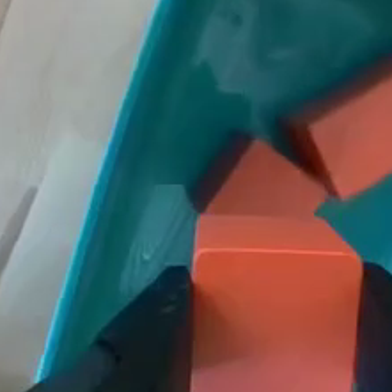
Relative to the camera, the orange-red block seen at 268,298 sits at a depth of 9.9 cm.
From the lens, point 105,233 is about 20.9 cm away.
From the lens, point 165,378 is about 7.4 cm away.
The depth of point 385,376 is 8.1 cm.
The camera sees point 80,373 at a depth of 6.6 cm.
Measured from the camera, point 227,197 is 18.3 cm away.
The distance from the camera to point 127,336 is 7.6 cm.
